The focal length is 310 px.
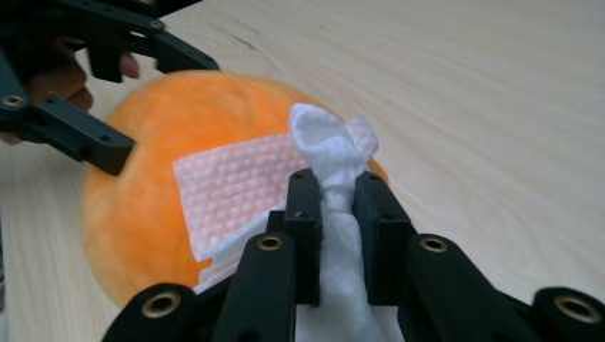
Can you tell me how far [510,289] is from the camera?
0.489ft

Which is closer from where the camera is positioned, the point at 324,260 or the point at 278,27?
the point at 324,260

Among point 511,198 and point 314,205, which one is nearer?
point 314,205

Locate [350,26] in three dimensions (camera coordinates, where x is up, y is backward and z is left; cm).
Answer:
(16.4, -35.1, -5.5)

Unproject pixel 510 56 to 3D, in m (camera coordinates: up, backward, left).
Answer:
(0.102, -0.273, -0.185)

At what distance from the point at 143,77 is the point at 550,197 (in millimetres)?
378

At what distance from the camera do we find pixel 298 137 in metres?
0.116

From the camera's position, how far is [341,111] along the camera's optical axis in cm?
25.4

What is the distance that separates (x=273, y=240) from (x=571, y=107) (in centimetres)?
25.9

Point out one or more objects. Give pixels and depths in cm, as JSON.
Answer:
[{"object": "bunched white wet wipe", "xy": [336, 150], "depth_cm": 11.1}]

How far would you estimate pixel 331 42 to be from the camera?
0.334 meters

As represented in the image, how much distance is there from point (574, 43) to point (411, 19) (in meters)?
0.149

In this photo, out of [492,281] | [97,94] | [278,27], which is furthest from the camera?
[278,27]

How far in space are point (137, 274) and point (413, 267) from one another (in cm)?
8.3

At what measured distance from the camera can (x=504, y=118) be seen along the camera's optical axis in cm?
22.4

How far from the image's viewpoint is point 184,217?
0.108 meters

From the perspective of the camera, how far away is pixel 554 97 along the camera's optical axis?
23.2cm

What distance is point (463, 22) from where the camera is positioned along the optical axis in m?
0.324
